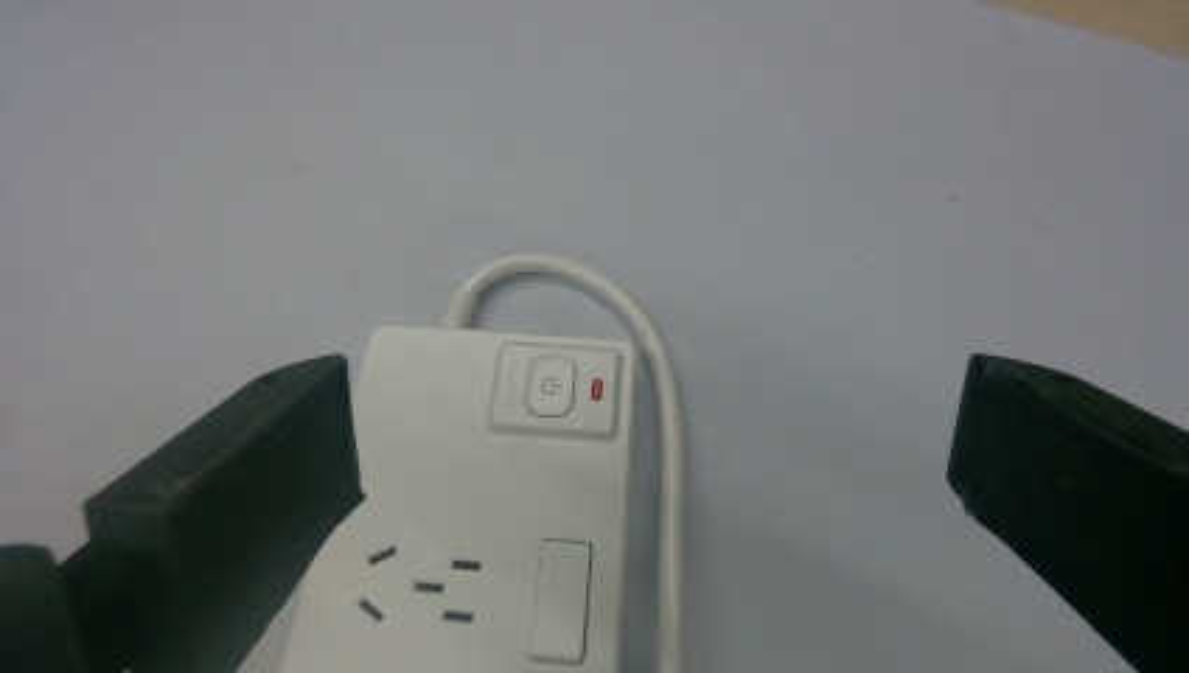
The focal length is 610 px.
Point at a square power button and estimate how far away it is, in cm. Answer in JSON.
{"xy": [556, 388], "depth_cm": 18.1}
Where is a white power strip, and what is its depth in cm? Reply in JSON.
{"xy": [464, 581], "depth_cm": 16.1}
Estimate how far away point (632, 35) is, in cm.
28.9
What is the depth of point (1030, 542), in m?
0.077
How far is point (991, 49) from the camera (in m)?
0.280
